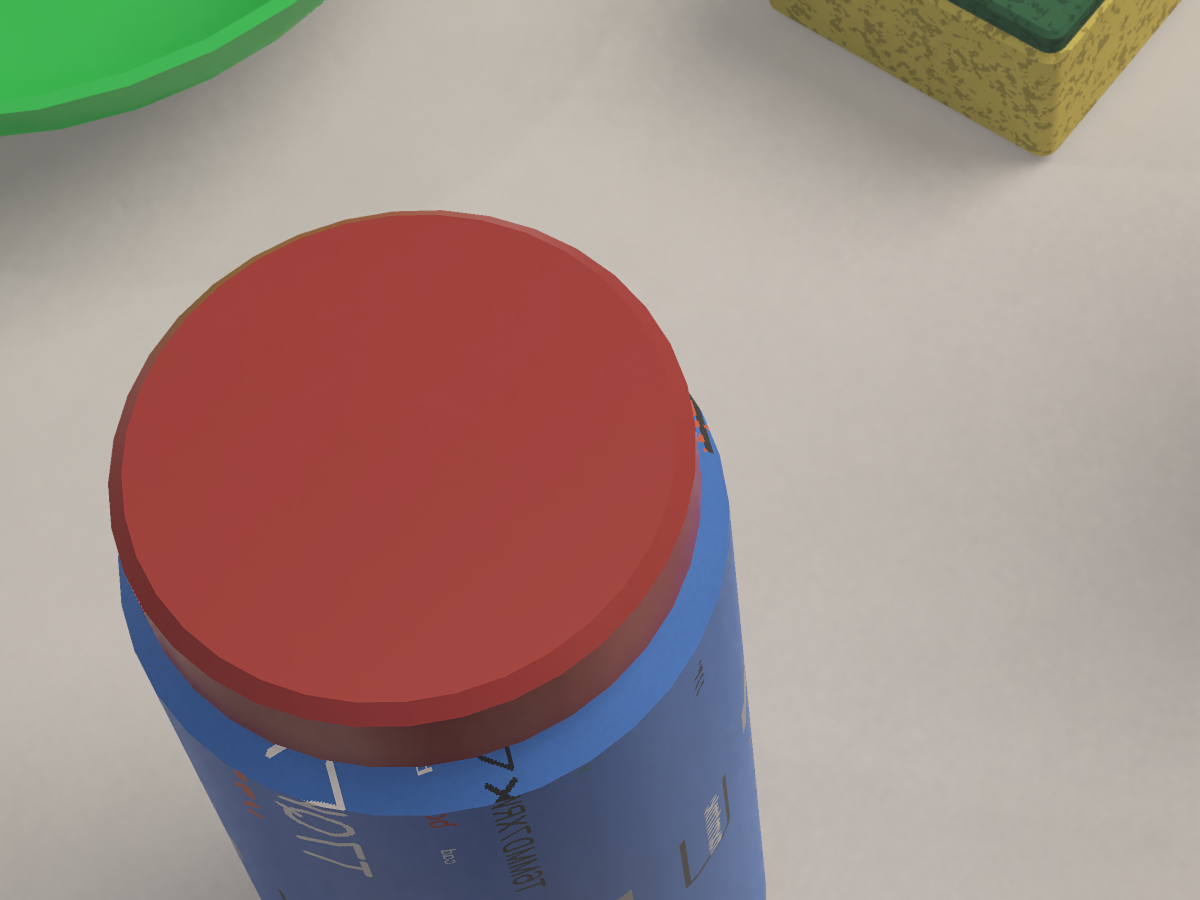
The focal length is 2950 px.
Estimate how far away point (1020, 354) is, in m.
0.51
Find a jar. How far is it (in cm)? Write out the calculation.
Location: (440, 574)
Edges: (121, 599), (732, 540)
Size in the image = sqrt((732 - 121)^2 + (599 - 540)^2) = 614 px
Physical size ≈ 7.3 cm
Depth = focal length * physical size / size in the image = 2950 * 7.3 / 614 = 35.1 cm
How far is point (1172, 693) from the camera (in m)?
0.48
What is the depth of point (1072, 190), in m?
0.53
